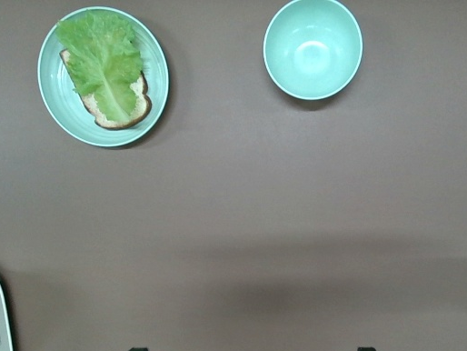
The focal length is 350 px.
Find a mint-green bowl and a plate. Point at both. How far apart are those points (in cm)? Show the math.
Mint-green bowl: pixel (312, 41), depth ≈ 51.7 cm
Plate: pixel (62, 102), depth ≈ 54.5 cm
Gap in the image plane ≈ 39.7 cm
Depth gap = 54.5 - 51.7 = 2.8 cm
Straight-line distance = √(gap in the image plane² + depth gap²) = √(39.7² + 2.8²) = 39.8 cm
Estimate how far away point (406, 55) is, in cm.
52.5
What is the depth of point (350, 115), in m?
0.542
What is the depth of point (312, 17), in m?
0.499
